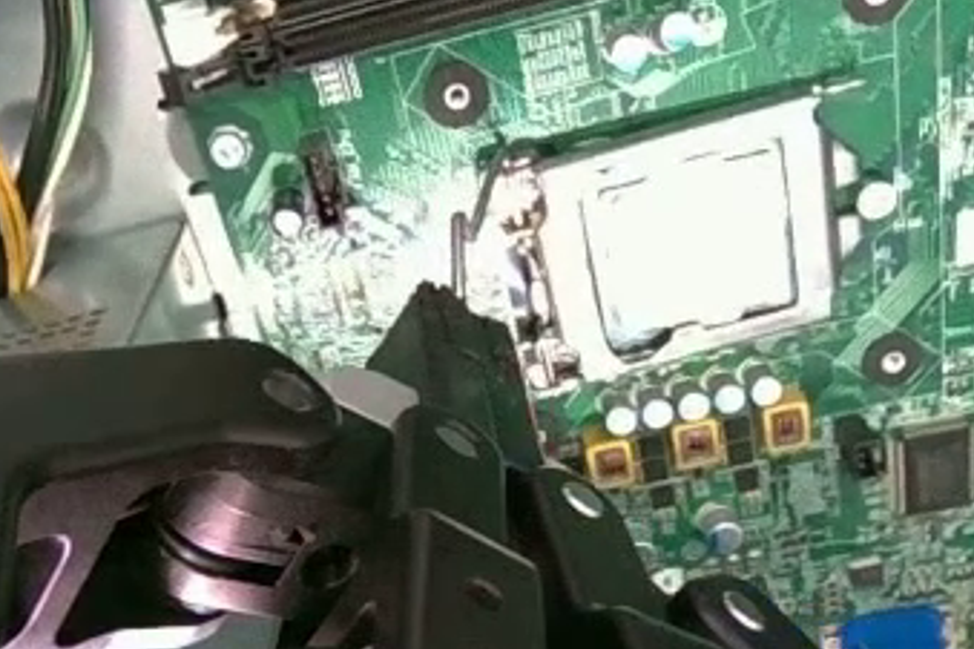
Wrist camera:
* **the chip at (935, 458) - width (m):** 0.016
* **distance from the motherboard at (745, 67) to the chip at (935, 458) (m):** 0.097
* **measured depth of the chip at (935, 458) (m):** 0.243
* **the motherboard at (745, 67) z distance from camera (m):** 0.205
